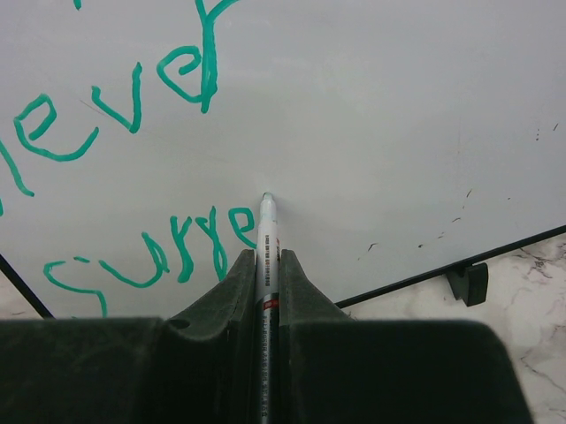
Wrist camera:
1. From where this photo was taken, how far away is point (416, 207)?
~20.3 cm
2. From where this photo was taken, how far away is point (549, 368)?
~22.9 cm
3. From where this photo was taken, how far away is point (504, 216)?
~21.3 cm
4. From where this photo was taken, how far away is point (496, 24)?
~16.6 cm
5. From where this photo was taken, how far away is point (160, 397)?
~3.6 cm
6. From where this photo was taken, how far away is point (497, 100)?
~18.2 cm
